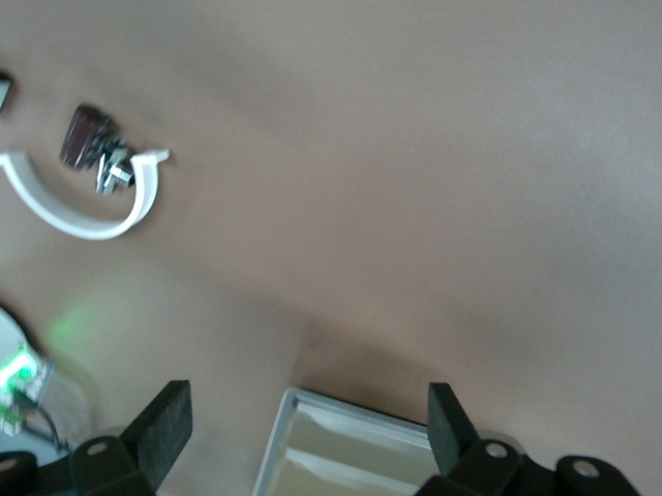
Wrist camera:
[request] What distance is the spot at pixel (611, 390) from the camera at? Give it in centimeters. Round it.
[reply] 45
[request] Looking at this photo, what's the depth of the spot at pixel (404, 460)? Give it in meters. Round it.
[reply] 0.53
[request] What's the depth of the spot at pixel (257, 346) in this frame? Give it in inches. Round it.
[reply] 20
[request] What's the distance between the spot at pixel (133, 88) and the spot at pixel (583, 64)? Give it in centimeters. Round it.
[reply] 38
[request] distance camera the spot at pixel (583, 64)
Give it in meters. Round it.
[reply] 0.30
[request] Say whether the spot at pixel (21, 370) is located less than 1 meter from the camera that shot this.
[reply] yes
